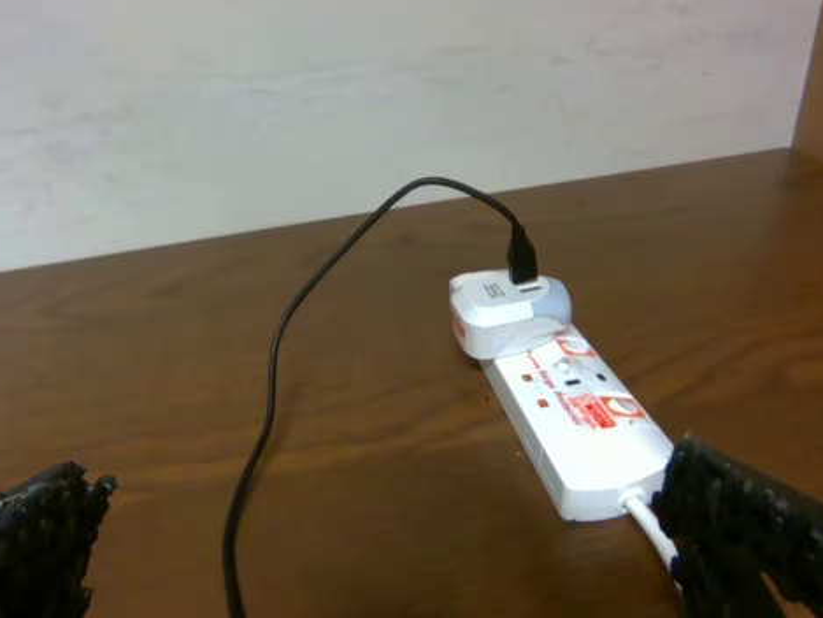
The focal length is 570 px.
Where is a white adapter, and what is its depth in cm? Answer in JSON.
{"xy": [597, 445], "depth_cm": 27.9}
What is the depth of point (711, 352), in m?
0.37
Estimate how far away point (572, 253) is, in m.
0.50
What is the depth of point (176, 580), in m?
0.27
